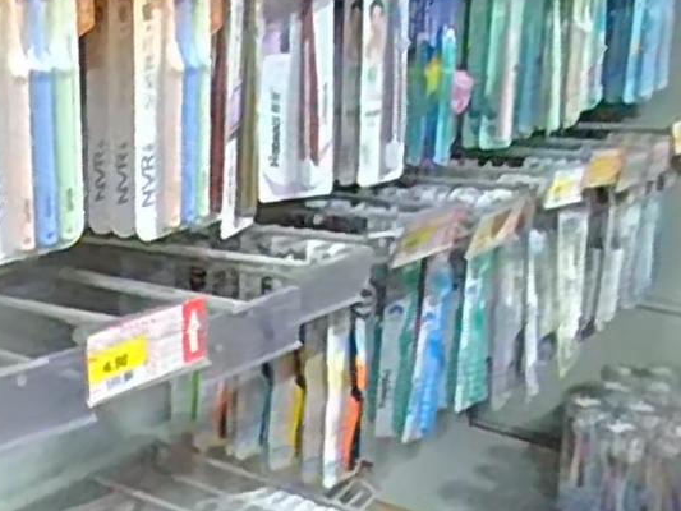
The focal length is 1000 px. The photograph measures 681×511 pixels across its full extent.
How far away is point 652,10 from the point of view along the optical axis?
1406 millimetres

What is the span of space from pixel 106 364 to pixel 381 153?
1.331 feet

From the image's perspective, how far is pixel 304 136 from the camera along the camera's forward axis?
0.82 metres

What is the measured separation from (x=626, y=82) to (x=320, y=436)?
32.13 inches

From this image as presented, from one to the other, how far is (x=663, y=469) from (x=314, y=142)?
0.93m

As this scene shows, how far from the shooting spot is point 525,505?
5.505 ft

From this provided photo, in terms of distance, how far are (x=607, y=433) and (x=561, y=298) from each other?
0.36 meters

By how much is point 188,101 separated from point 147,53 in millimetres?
47

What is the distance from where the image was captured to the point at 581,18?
3.961ft

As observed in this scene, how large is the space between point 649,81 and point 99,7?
113.4 cm

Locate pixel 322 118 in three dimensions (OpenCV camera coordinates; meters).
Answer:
(-0.015, -0.112, 0.820)

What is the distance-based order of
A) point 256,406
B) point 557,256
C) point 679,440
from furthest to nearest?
point 679,440, point 557,256, point 256,406

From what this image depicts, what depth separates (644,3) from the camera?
1381 millimetres

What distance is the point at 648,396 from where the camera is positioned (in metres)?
1.62

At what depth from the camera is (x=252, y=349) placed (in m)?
0.97

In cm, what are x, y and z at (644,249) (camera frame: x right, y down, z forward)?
(45.9, -1.1, 165.3)

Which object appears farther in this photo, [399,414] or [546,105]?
[546,105]

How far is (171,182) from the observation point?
64.4 centimetres

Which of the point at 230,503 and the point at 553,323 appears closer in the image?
the point at 230,503

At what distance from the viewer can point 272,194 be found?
0.82 metres

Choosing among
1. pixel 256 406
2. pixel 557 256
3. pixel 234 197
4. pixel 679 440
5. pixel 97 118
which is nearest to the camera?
pixel 97 118

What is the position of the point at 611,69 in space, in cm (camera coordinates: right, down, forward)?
(37.3, -26.3, 148.4)

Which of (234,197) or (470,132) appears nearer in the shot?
(234,197)
